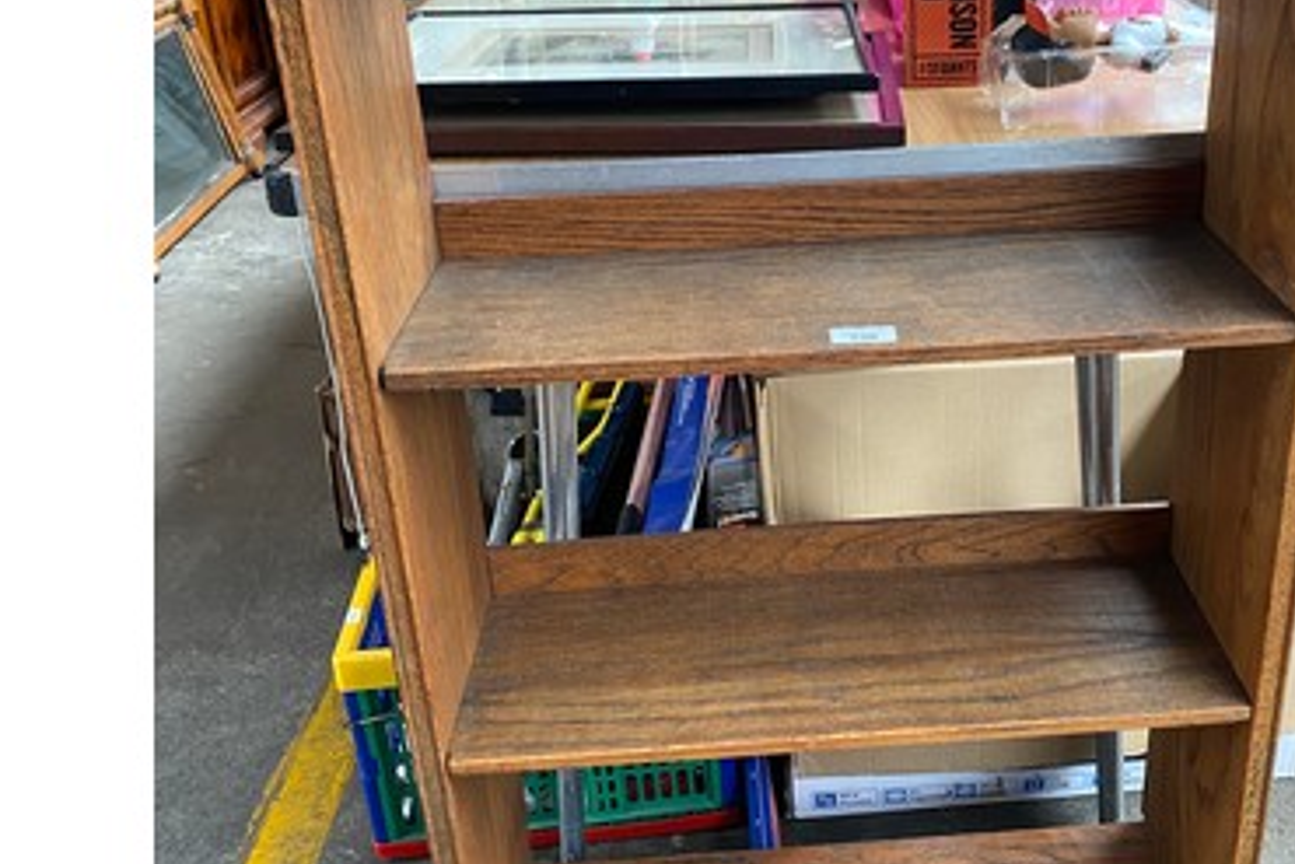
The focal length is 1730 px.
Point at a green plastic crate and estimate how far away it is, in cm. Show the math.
Position in the image: (600, 785)
Edge pixels: (344, 704), (736, 823)
Size in the image = sqrt((736 - 344)^2 + (823 - 704)^2) = 410 px
Actual size: about 46.2 cm
Depth = focal length * actual size / size in the image = 1730 * 46.2 / 410 = 194.9 cm
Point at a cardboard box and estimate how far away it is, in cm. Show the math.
Position in the image: (985, 473)
Edge pixels: (852, 376), (1279, 774)
Size in the image = sqrt((1279 - 852)^2 + (774 - 376)^2) = 584 px
Actual size: about 65.2 cm
Depth = focal length * actual size / size in the image = 1730 * 65.2 / 584 = 193.1 cm
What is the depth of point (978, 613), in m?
1.64
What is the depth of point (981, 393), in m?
1.91
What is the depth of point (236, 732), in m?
2.19
